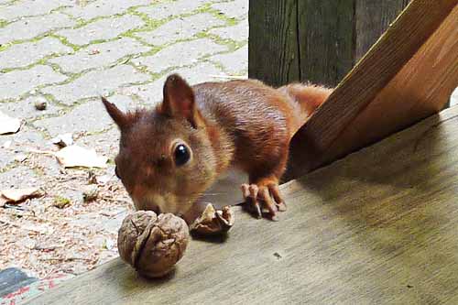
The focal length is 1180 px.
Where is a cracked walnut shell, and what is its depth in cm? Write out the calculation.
Location: (152, 242)
Endpoints: (117, 244), (188, 240)
Apparent size = √((188 − 117)² + (244 − 240)²) = 71 px
Real size ≈ 3.5 cm
Depth = focal length × real size ÷ apparent size = 1180 × 3.5 ÷ 71 = 58.2 cm
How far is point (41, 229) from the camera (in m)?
1.125
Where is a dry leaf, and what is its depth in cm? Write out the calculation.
Location: (80, 157)
Endpoints: (54, 154), (107, 160)
Apparent size = √((107 − 54)² + (160 − 154)²) = 53 px
Real size ≈ 5.7 cm
Depth = focal length × real size ÷ apparent size = 1180 × 5.7 ÷ 53 = 126.9 cm
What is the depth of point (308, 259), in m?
0.595
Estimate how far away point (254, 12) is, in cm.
91.0
